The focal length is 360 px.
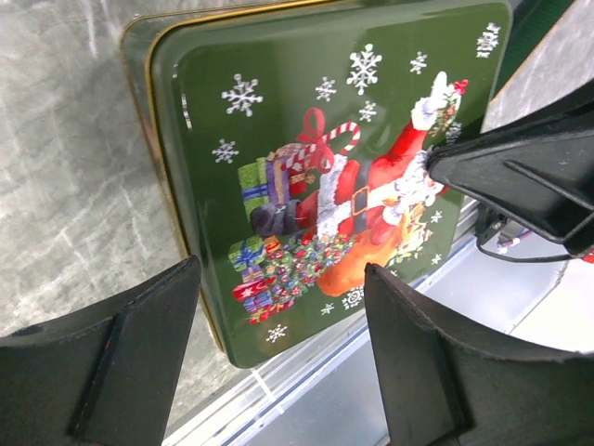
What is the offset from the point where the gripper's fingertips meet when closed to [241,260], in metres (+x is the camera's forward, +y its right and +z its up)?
(0.008, -0.017, 0.002)

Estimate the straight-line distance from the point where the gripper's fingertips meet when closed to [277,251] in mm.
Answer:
17

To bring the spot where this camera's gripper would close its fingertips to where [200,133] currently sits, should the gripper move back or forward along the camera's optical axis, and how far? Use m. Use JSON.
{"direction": "back", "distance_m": 0.030}

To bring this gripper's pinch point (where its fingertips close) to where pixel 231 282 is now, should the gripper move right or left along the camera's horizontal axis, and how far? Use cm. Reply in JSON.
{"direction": "left", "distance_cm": 2.2}

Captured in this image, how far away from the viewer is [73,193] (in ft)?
0.536

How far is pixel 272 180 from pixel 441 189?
0.116m

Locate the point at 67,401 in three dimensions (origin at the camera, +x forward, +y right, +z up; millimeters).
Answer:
(66, -42, -32)

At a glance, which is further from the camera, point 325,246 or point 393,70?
point 325,246

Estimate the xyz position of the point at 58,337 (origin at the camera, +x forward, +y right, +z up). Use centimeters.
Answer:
(6.9, -4.6, -2.2)

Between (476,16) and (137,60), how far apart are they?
14.4 cm

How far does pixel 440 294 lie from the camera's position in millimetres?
471

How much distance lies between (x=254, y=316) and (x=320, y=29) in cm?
12.9

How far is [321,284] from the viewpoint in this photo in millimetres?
195

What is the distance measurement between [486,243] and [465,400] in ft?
1.554

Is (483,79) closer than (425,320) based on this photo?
No

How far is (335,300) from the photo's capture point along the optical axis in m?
0.209

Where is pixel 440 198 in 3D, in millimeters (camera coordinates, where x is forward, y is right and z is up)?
(216, 86, 16)

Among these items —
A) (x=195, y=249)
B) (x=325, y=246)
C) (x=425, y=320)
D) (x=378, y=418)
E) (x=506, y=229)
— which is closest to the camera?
(x=425, y=320)

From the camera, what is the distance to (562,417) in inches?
1.73

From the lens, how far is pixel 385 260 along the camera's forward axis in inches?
8.55

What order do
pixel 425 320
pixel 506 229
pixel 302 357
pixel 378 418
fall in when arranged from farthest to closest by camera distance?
pixel 378 418, pixel 506 229, pixel 302 357, pixel 425 320

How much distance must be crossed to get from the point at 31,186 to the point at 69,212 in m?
0.019

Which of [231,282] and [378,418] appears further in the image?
[378,418]

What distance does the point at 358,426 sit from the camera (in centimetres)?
52.8

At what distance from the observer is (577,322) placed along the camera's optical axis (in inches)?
35.47

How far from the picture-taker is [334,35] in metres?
0.129

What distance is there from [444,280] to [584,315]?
2.340 ft
